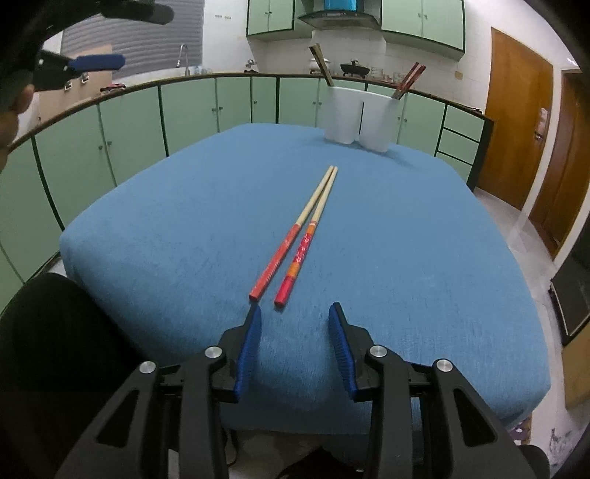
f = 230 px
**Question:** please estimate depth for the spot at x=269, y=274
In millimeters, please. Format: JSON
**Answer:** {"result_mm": 148}

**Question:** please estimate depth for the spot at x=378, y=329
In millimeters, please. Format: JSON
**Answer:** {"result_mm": 124}

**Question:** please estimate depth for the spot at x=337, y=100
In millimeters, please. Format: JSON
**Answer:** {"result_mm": 382}

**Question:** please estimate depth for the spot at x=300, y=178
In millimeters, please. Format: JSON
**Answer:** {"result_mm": 277}

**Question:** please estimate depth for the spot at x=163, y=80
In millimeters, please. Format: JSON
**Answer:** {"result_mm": 967}

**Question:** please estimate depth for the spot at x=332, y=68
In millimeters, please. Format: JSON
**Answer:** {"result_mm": 1958}

